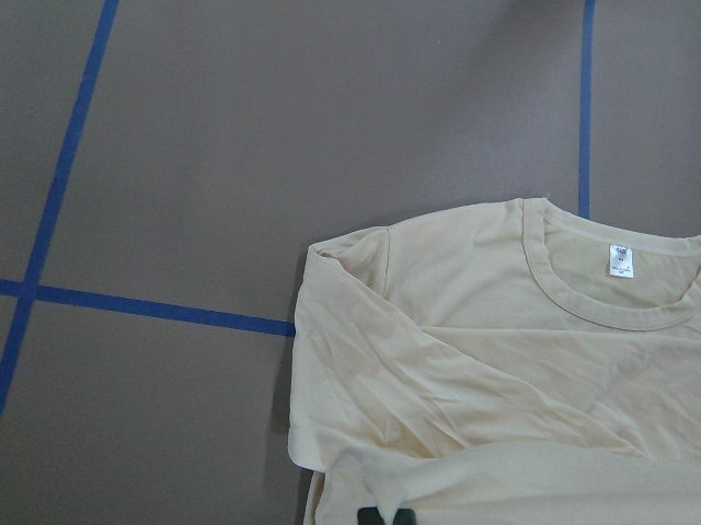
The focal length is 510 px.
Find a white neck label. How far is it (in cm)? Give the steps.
Location: (621, 256)
Endpoints: (622, 246), (622, 276)
Apparent span = 276 - 246 = 30 px
True span ~ 2.2 cm
Depth = focal length * true span / apparent span = 510 * 2.2 / 30 = 37.4 cm
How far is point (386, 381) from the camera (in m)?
0.30
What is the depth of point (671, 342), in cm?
36.0
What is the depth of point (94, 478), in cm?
26.1
